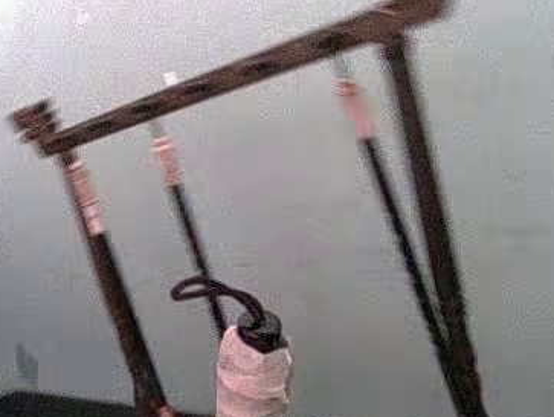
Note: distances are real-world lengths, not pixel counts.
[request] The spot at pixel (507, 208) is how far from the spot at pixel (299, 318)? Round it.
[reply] 21 cm
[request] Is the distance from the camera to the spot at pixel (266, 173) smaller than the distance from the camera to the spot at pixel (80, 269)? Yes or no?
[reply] yes
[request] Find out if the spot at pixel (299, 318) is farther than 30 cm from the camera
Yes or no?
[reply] yes
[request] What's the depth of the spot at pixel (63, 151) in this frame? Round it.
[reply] 40 cm
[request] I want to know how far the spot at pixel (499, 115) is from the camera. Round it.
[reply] 41 cm
